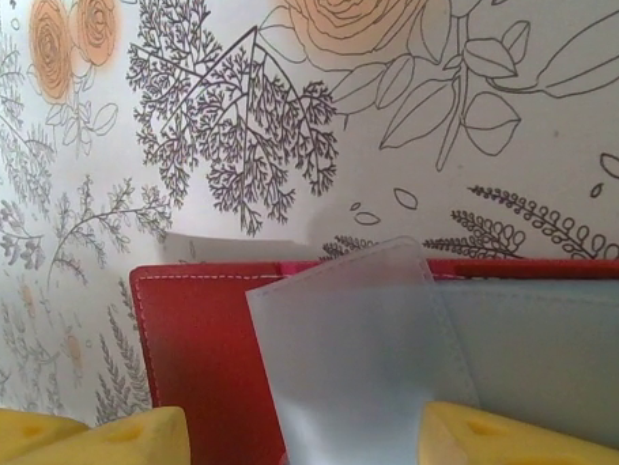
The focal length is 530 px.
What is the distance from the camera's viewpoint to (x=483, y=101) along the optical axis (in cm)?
8.3

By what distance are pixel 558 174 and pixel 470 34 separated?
26mm

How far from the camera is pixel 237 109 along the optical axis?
0.413 ft

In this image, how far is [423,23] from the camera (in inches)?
3.46

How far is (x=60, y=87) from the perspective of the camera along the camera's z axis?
19.6 centimetres

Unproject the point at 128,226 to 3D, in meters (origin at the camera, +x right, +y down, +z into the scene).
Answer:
(-0.061, -0.002, 0.177)

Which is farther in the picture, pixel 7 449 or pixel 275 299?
pixel 7 449

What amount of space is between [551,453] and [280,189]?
2.91 inches

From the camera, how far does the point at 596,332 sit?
0.075 meters

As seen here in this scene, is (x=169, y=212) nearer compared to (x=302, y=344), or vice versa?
(x=302, y=344)

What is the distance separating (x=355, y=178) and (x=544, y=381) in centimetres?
4.9

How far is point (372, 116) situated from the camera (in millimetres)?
99

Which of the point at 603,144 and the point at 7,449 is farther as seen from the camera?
the point at 7,449

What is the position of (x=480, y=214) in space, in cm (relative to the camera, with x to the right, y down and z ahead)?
(2.8, -0.3, 8.7)

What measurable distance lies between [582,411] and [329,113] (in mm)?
68

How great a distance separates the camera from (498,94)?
0.081 metres

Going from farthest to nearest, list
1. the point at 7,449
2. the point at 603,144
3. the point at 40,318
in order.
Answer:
the point at 40,318, the point at 7,449, the point at 603,144

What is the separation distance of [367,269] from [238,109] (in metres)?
0.054

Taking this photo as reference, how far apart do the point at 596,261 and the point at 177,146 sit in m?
0.109

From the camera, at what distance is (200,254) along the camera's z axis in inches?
5.87

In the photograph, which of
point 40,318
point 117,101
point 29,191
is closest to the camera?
point 117,101

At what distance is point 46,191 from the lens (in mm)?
226

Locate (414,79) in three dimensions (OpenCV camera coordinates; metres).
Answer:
(0.018, -0.026, 0.091)
